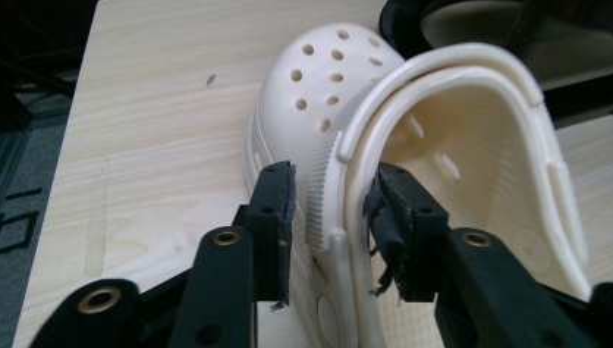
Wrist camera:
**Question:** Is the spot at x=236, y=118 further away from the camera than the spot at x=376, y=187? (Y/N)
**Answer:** Y

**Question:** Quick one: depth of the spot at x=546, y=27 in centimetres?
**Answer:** 15.2

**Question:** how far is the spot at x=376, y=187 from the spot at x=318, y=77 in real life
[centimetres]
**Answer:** 9.0

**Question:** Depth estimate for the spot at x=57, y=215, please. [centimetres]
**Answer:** 19.2

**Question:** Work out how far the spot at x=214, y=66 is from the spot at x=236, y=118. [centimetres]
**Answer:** 7.4

